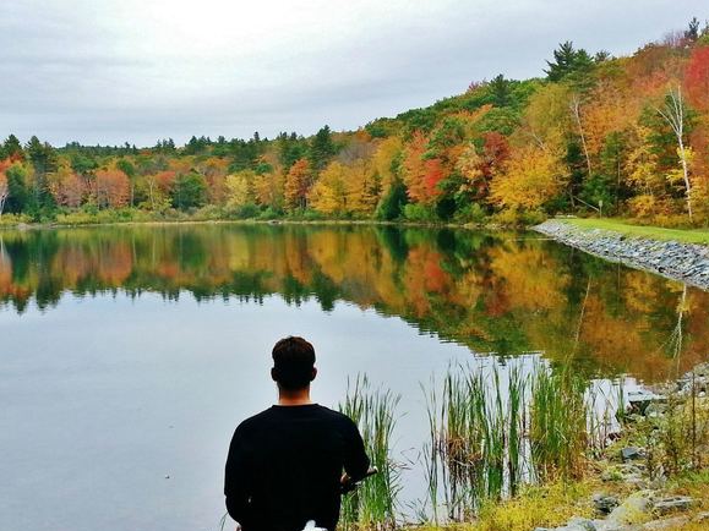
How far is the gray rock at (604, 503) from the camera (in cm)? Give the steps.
Opposite edges: (593, 504), (619, 504)
Physical size ≈ 31.8 cm
Apparent size = 619 - 593 = 26 px
Focal length ≈ 740 px
Distance from the camera = focal length * physical size / apparent size = 740 * 31.8 / 26 = 905.1 cm
